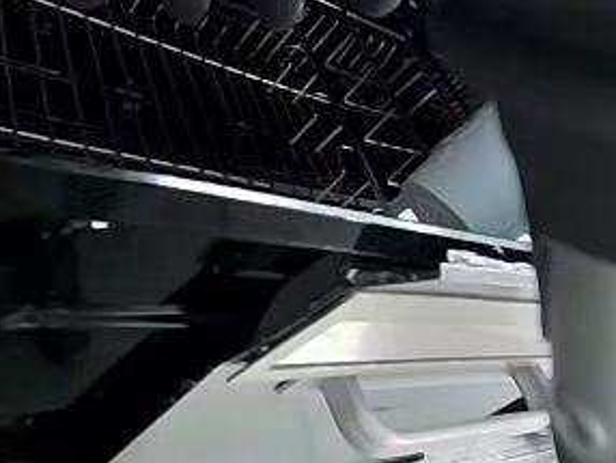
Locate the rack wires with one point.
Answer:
(85, 78)

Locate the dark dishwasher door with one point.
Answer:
(85, 315)

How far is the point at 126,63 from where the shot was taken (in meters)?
0.43

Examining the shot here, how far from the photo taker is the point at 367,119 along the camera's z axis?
22.79 inches

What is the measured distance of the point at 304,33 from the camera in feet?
1.67

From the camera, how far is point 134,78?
1.420 feet

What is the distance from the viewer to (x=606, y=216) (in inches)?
2.58

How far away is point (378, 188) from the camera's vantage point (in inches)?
22.03

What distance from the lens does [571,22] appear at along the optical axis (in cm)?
5.4

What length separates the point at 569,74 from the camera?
5.7cm

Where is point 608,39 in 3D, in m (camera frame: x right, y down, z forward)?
(0.024, -0.016, 0.053)

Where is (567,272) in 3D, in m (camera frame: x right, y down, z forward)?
(0.029, 0.004, 0.075)
